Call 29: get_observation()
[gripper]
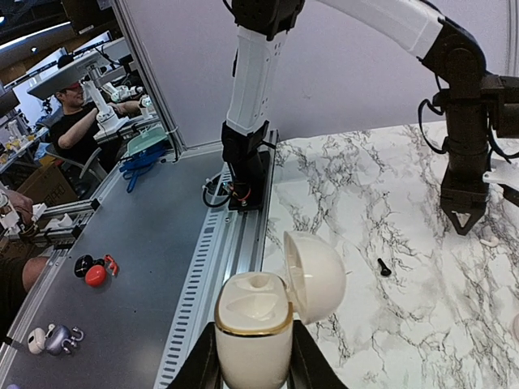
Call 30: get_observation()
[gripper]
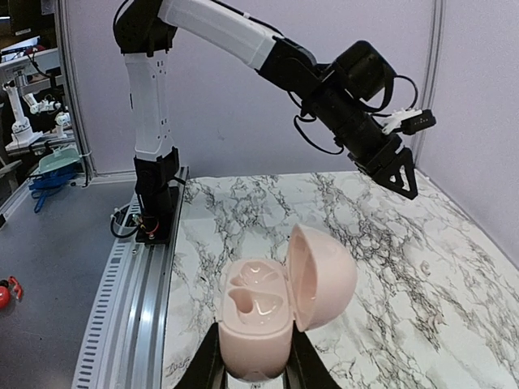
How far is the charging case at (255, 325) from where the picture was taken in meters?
0.066
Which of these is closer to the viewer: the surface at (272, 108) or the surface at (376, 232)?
surface at (376, 232)
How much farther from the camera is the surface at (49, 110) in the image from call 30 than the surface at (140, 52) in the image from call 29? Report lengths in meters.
0.311
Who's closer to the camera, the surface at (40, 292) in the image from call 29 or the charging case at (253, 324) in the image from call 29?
charging case at (253, 324) in the image from call 29
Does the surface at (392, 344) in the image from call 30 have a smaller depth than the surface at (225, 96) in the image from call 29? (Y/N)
Y
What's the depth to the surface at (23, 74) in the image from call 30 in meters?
0.607
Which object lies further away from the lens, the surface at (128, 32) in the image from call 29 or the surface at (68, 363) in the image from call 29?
surface at (128, 32) in the image from call 29
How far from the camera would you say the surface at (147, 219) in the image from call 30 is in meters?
0.543
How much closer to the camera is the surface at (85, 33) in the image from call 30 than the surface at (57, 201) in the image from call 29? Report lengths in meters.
1.671
